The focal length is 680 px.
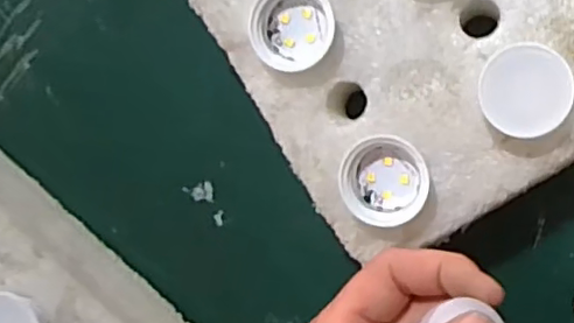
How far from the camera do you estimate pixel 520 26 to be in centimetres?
24.8

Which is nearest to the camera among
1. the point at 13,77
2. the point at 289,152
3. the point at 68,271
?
the point at 289,152

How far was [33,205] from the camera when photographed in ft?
1.09

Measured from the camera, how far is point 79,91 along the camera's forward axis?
0.35 metres

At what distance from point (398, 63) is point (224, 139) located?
0.10 metres

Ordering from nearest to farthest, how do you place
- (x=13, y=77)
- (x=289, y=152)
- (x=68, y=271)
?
(x=289, y=152)
(x=68, y=271)
(x=13, y=77)

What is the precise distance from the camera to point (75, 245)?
0.33 metres

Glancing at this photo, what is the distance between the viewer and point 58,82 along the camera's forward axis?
0.35m

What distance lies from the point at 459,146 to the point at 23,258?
18.7 cm

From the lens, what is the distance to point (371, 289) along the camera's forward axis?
0.836 feet

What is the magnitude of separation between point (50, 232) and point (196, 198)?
6.2 centimetres

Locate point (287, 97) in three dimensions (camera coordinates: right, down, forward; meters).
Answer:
(0.001, -0.026, 0.277)

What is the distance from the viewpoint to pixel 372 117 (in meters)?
0.27

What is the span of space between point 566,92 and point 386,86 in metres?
0.07

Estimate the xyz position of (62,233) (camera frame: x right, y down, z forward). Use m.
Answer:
(-0.096, 0.032, 0.327)

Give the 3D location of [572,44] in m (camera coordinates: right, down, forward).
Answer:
(0.108, -0.044, 0.243)

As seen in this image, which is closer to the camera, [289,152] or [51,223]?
[289,152]

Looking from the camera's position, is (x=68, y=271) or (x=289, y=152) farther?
(x=68, y=271)

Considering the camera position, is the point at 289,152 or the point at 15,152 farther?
the point at 15,152

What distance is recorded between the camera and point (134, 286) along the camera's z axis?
32.5cm

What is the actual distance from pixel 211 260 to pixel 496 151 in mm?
144

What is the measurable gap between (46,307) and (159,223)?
0.186 ft

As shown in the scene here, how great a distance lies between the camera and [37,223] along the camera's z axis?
0.32 meters
